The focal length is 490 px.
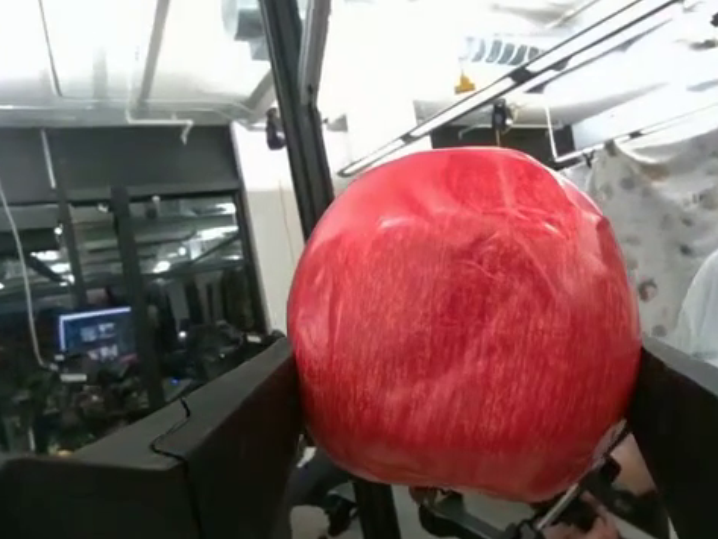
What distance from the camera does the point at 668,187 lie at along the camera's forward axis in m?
1.788

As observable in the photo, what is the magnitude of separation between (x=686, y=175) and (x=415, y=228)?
6.731 ft

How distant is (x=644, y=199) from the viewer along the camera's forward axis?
74.71 inches

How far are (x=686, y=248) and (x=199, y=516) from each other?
2.100 meters

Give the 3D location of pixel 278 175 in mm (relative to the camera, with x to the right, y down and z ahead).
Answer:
(-659, -788, 4231)

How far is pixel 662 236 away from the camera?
1832mm

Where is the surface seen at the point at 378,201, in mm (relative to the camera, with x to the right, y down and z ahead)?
(4, -13, 96)

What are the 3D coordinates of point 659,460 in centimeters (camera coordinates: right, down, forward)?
(5.5, 3.5, 8.3)

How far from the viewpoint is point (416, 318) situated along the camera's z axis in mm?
89

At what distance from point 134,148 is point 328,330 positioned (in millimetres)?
4444

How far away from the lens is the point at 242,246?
4147 mm

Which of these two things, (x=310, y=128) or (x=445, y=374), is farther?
(x=310, y=128)

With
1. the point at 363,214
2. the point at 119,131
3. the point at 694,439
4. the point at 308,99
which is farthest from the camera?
the point at 119,131

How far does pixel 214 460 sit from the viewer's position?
0.072 m

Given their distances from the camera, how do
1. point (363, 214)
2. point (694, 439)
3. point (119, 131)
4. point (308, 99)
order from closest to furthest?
1. point (694, 439)
2. point (363, 214)
3. point (308, 99)
4. point (119, 131)

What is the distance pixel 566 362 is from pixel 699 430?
0.075 feet

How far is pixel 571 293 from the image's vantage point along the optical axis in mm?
85

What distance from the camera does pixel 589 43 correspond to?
2.498m

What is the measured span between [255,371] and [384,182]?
0.043m

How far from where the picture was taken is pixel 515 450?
0.088 m

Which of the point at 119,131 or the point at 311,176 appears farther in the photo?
the point at 119,131

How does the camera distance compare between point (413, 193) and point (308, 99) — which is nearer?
point (413, 193)
